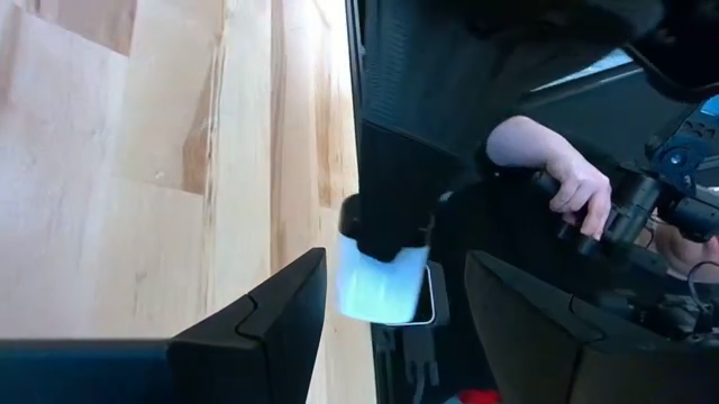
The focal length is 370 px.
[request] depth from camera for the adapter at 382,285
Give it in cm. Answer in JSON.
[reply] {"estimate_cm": 11.2}
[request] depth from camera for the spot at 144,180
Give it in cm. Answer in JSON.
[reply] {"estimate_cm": 17.2}
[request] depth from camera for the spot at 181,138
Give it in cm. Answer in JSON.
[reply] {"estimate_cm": 19.2}
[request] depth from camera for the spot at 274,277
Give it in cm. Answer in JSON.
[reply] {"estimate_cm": 8.2}
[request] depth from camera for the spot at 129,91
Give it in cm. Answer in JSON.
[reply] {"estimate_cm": 17.7}
